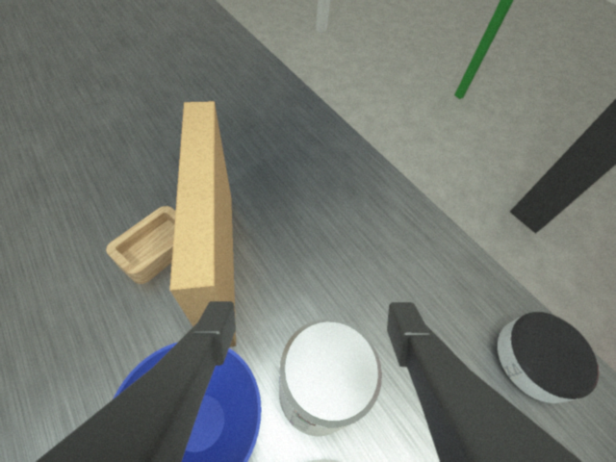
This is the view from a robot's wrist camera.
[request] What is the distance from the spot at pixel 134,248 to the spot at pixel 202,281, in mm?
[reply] 213mm
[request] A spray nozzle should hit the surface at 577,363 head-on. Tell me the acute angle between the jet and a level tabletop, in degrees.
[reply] 90 deg
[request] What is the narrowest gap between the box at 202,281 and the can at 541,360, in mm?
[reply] 276mm
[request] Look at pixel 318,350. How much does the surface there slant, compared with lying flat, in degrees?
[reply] 0 deg
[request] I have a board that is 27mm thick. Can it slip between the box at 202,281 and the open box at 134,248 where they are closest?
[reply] No
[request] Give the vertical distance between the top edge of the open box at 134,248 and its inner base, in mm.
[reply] 17mm
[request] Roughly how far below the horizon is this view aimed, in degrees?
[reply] 56 deg
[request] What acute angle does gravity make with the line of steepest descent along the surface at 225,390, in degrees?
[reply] 36 deg
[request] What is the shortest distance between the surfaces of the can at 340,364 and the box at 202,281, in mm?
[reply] 56mm
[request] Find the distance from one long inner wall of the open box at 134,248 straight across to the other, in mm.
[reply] 36mm
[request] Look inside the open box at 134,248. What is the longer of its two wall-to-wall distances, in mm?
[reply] 67mm
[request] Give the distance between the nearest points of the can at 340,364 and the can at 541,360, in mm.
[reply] 159mm
